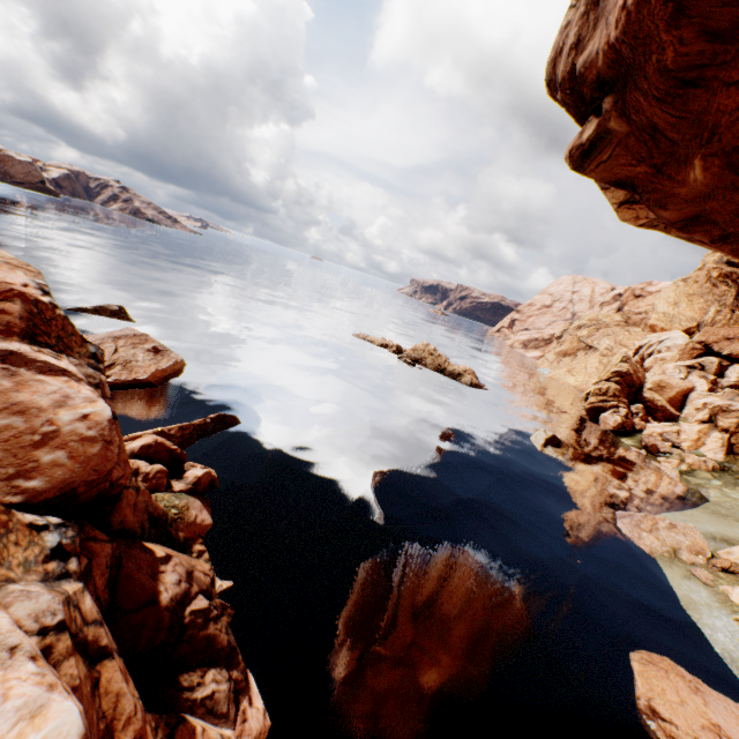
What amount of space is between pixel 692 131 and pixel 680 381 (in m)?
35.8

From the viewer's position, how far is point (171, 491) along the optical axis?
10875mm

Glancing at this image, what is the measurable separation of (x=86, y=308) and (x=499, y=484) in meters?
28.5

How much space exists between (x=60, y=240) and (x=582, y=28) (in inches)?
2248

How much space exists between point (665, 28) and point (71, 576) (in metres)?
22.5

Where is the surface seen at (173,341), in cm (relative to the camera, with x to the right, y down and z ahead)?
(-1325, -192, 2502)

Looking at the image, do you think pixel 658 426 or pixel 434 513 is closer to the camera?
pixel 434 513

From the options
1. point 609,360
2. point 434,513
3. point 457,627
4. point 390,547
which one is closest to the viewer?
point 457,627

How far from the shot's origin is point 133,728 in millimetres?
3998

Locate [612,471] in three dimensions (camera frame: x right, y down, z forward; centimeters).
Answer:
(1820, 765, 2767)

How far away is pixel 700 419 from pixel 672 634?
112ft

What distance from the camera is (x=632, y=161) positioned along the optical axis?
60.7ft

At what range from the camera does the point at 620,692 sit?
394 inches

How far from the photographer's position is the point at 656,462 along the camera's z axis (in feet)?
111

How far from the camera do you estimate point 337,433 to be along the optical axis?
1953 centimetres

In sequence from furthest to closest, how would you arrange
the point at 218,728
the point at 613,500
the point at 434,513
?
the point at 613,500 > the point at 434,513 > the point at 218,728

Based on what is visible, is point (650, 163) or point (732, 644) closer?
point (732, 644)

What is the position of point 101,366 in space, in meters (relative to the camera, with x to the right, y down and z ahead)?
(-5.46, -0.06, 7.51)

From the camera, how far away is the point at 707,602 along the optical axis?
14.9 metres

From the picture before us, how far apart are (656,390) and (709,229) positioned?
94.2 ft

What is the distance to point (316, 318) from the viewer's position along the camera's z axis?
51.2 metres

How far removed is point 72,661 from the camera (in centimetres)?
352

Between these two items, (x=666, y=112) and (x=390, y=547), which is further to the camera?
(x=666, y=112)
